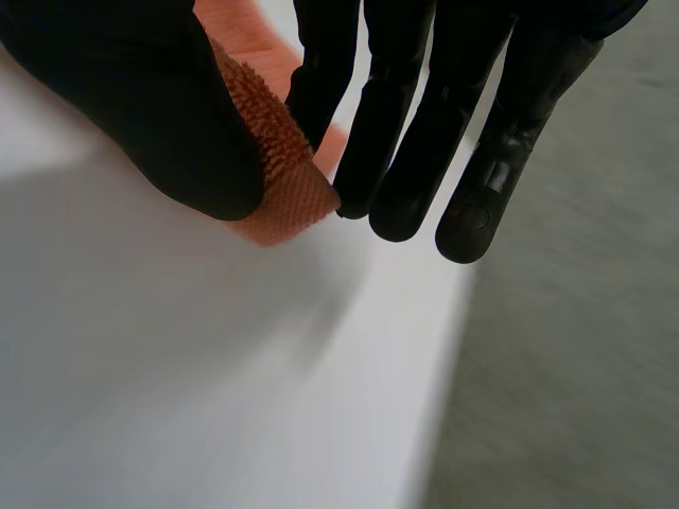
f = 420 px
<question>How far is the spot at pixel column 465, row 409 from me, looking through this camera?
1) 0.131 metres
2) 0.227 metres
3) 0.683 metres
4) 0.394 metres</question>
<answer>3</answer>
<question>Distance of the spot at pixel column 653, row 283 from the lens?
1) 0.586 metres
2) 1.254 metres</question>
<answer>1</answer>
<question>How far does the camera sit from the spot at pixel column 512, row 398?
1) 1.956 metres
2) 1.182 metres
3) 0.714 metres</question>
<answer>3</answer>
